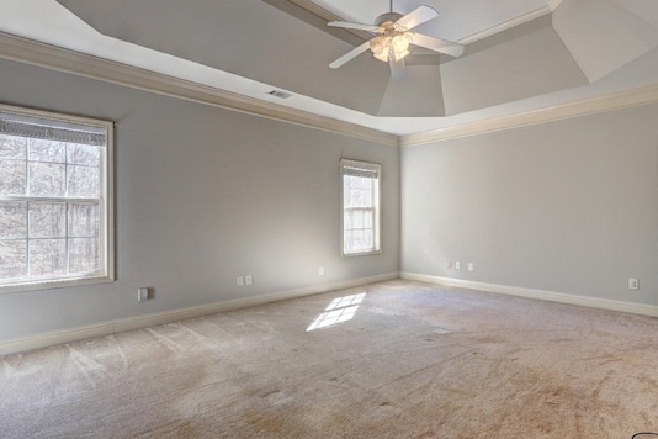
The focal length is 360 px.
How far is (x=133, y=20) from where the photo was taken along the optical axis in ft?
10.4

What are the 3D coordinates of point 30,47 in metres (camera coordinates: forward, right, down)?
(3.38, -2.65, -1.53)

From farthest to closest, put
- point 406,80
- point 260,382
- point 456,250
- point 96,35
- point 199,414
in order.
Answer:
point 456,250 > point 406,80 > point 96,35 > point 260,382 > point 199,414

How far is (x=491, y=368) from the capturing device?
9.15 ft

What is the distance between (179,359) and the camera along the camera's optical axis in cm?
318

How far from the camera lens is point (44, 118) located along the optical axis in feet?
11.4

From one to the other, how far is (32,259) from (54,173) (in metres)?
0.82

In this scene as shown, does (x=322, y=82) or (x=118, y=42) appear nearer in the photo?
(x=118, y=42)

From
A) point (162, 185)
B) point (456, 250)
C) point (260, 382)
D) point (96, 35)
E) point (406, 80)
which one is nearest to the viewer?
point (260, 382)

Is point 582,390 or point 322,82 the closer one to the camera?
point 582,390

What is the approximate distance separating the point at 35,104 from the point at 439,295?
519 cm

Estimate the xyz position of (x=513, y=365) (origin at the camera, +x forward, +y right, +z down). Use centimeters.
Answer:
(282, 149, 118)

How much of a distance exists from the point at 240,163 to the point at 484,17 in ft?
10.8

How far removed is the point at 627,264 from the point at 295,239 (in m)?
4.35

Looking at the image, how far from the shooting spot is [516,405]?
2241mm

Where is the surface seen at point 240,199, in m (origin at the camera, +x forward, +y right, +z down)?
(4.79, -1.13, -0.27)

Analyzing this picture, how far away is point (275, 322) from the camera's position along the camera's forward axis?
4.16m

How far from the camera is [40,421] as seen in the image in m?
2.29

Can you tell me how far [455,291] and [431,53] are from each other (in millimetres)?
3484

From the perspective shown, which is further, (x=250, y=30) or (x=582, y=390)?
(x=250, y=30)

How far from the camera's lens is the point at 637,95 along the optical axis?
410 cm

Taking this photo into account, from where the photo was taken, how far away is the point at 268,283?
16.6 feet

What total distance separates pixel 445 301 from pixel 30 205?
4764mm
